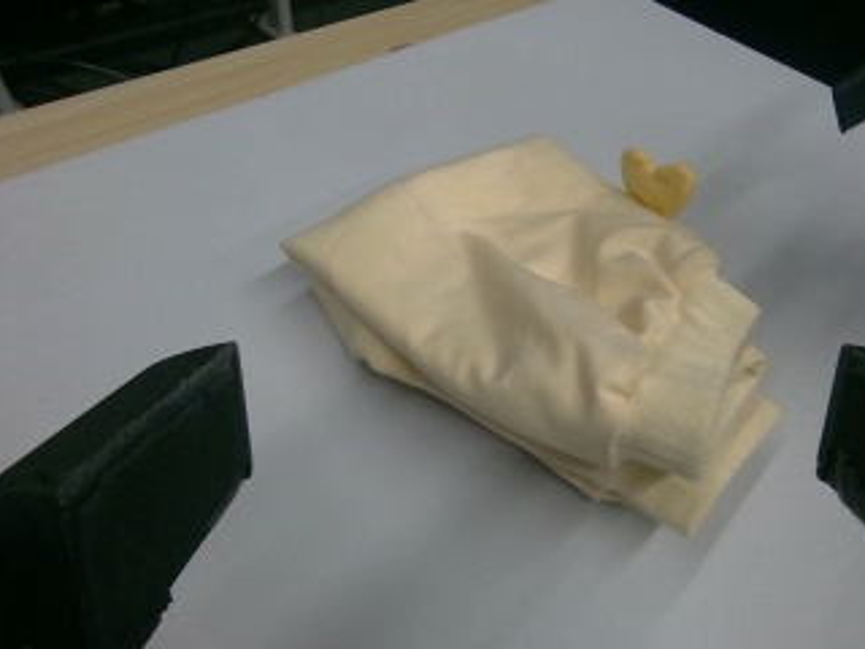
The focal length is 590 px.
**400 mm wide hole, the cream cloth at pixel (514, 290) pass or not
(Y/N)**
Y.

